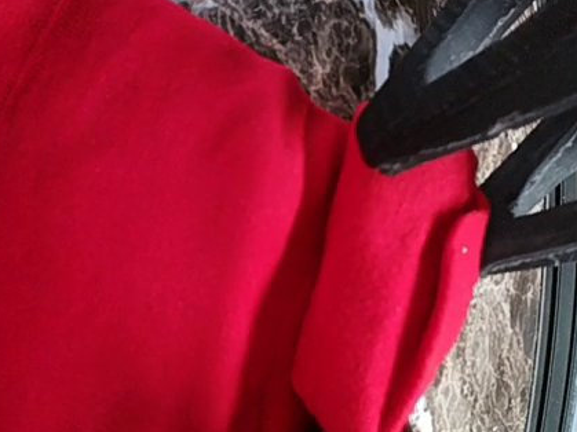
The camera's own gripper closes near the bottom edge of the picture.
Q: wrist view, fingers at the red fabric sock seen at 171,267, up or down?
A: up
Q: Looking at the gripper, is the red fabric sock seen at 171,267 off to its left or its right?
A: left
